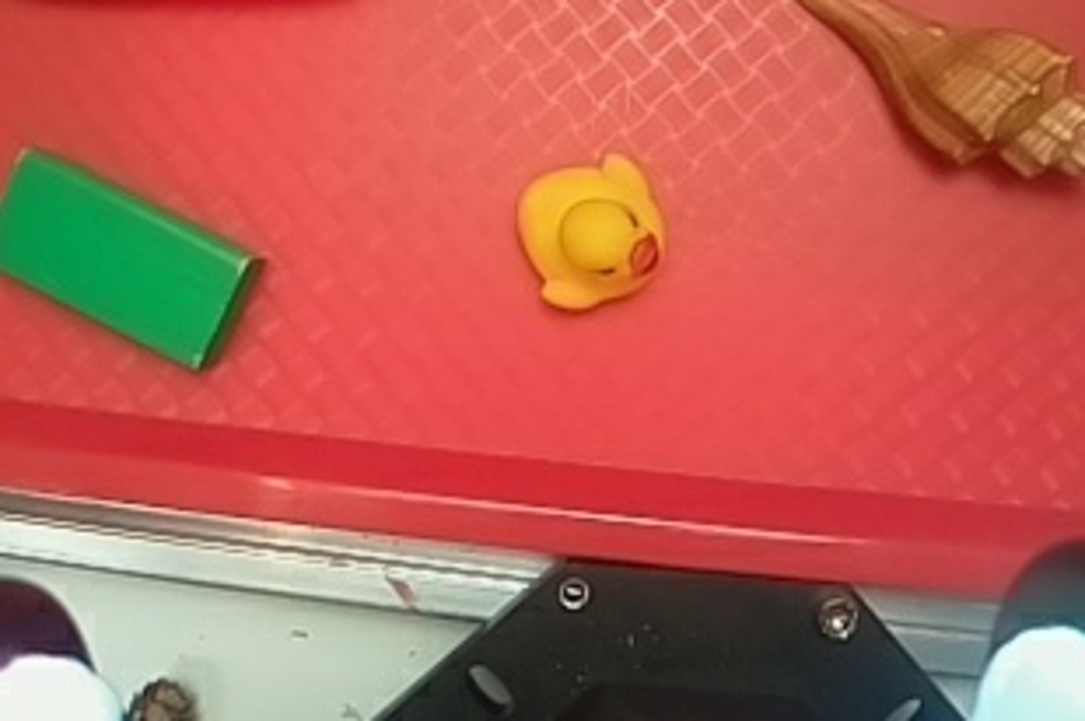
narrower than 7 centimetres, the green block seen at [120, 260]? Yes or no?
yes

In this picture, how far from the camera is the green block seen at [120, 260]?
about 27.0 centimetres

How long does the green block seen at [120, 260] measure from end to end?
about 6.3 centimetres

